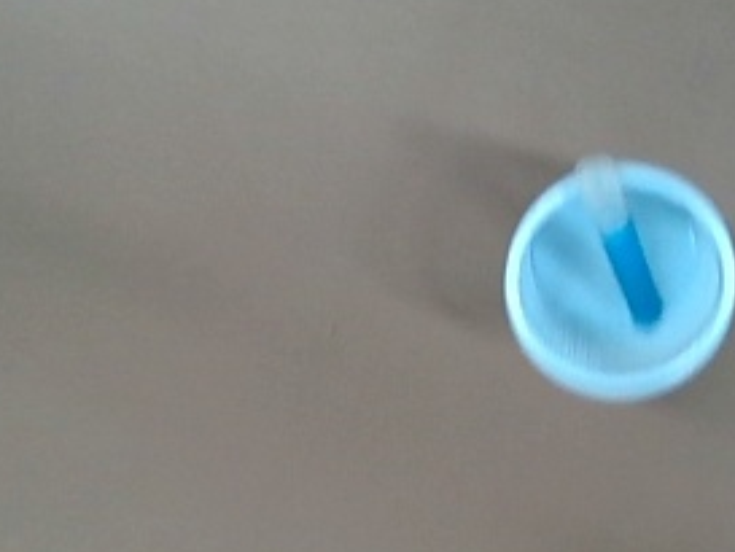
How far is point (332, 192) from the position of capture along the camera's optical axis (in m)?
0.527

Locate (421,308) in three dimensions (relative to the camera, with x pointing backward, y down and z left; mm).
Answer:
(-528, 17, -27)

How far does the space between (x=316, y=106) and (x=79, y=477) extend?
0.247 meters

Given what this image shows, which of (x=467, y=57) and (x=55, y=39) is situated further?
(x=55, y=39)

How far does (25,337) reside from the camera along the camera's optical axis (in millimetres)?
573

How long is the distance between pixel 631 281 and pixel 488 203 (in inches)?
3.46

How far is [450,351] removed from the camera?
0.528 m

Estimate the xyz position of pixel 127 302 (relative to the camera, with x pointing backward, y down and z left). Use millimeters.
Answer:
(-558, 15, 128)

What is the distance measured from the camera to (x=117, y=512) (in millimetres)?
579

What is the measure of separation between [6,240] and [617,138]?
325 millimetres

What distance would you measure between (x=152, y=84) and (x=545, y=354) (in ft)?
0.817

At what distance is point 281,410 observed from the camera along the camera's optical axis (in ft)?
1.806

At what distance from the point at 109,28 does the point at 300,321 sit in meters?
0.178

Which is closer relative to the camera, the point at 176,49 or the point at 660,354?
the point at 660,354

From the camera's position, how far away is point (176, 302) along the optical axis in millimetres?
553

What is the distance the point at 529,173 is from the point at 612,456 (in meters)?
0.148

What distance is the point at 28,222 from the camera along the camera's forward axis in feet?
1.844

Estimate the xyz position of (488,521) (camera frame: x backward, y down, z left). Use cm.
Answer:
(-53.8, 12.8, -6.3)

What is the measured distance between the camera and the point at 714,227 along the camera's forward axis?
40.5 cm

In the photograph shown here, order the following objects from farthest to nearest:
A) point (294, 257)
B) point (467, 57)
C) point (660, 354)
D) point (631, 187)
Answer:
point (294, 257) → point (467, 57) → point (660, 354) → point (631, 187)

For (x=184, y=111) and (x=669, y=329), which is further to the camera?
(x=184, y=111)

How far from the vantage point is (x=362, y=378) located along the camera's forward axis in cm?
53.9

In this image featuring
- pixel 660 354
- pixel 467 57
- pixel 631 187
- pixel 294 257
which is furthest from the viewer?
pixel 294 257
